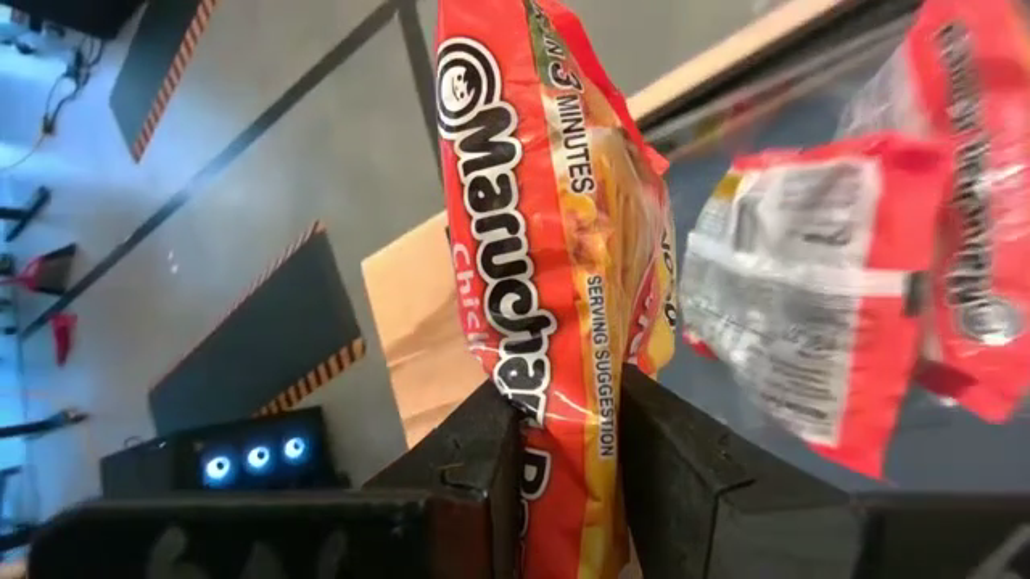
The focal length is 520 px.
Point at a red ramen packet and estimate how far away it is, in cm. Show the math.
Position in the image: (810, 242)
Edges: (778, 419), (830, 144)
Size in pixels = √((830 − 778)² + (419 − 144)²) = 280 px
Real size ≈ 10.0 cm
Depth = focal length × real size ÷ size in pixels = 520 × 10.0 ÷ 280 = 18.6 cm
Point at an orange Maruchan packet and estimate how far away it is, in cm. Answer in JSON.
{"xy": [564, 250], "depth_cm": 8.0}
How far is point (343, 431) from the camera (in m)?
1.619
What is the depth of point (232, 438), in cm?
143.1
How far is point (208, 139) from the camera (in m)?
2.097
